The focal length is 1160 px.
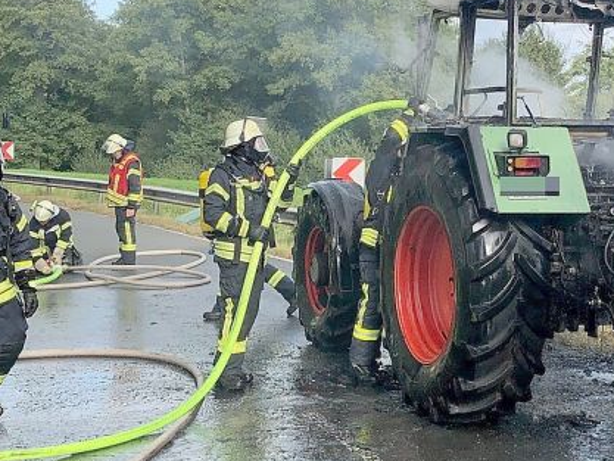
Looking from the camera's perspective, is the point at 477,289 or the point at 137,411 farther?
the point at 137,411

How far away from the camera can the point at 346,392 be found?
7.64 m

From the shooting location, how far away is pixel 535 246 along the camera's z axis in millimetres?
6117

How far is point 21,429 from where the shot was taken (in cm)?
705

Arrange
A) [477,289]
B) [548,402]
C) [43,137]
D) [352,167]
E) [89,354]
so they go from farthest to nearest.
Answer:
[43,137]
[352,167]
[89,354]
[548,402]
[477,289]

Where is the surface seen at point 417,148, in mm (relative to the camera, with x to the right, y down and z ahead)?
(671, -501, 7004)

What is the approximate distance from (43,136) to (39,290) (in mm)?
35373

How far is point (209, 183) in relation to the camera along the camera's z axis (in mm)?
8229

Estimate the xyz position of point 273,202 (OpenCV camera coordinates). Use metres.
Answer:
(-0.23, -0.20, 8.27)

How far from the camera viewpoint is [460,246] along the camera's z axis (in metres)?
6.16

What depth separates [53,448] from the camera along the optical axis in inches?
239

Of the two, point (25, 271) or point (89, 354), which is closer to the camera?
point (25, 271)

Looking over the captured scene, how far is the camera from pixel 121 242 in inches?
552

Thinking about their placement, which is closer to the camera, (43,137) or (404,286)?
(404,286)

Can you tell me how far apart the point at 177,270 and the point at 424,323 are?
19.2ft

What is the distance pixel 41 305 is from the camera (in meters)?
11.7

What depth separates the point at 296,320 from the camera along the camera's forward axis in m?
10.6

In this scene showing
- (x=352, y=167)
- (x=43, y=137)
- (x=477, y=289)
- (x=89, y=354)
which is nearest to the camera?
(x=477, y=289)

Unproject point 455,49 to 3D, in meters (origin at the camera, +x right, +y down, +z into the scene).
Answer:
(0.93, -1.13, 7.17)

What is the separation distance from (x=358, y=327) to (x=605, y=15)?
8.59ft

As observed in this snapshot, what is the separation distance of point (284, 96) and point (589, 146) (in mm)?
31381

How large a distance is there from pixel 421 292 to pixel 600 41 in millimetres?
2024

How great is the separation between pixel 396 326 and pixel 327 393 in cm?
77
